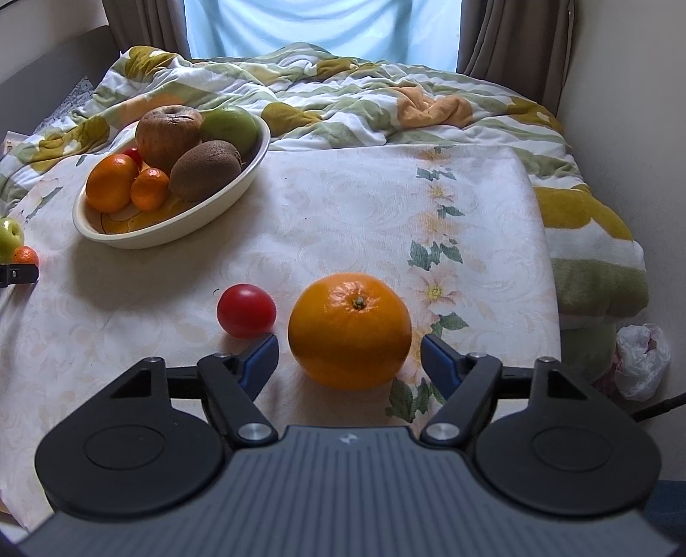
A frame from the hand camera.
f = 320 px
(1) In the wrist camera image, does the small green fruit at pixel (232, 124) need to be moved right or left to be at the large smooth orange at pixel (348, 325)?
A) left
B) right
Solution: B)
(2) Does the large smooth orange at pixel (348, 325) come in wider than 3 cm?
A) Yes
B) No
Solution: A)
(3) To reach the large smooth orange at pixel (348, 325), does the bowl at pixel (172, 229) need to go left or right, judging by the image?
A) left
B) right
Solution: B)
